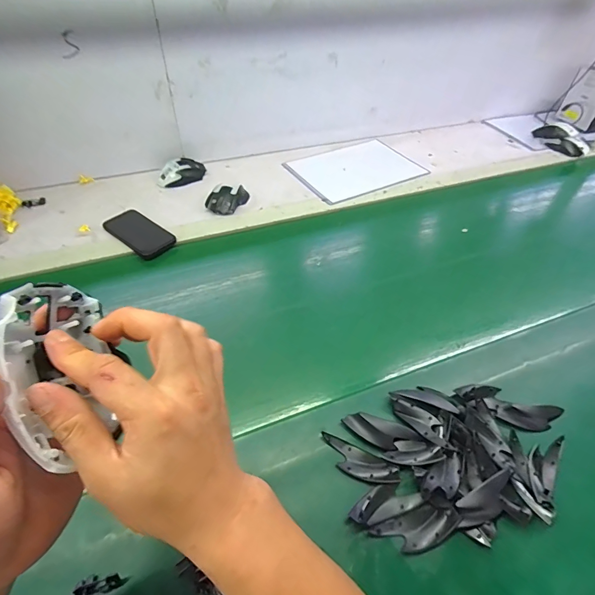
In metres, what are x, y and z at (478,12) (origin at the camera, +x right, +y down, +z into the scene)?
(0.443, -0.698, 0.887)

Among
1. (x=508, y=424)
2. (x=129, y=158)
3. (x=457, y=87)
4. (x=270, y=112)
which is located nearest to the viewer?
(x=508, y=424)

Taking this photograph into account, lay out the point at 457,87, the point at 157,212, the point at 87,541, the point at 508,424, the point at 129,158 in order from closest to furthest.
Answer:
the point at 87,541 → the point at 508,424 → the point at 157,212 → the point at 457,87 → the point at 129,158

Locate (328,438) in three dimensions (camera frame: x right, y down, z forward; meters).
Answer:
(0.039, 0.179, 0.461)

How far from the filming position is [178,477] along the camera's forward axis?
21.1 cm

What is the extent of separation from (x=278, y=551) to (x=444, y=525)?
0.827 feet

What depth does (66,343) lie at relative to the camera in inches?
8.84

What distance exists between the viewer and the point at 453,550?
0.40m

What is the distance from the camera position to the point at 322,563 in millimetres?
260

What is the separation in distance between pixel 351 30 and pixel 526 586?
982 mm

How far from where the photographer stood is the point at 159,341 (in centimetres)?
22.6

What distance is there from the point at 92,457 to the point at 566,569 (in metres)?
0.49

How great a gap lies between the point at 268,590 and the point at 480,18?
1198mm

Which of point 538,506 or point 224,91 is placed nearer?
point 538,506

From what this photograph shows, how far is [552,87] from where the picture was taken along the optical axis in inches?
40.90

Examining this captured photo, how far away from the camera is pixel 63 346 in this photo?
0.725ft

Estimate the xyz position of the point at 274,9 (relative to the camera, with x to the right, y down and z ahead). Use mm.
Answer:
(-43, -547, 689)

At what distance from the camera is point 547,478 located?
443 millimetres

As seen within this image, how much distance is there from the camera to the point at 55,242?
0.66 m

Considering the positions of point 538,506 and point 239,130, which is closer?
point 538,506

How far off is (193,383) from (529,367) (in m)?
0.53

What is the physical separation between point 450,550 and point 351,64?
3.047ft

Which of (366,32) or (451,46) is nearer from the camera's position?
(366,32)
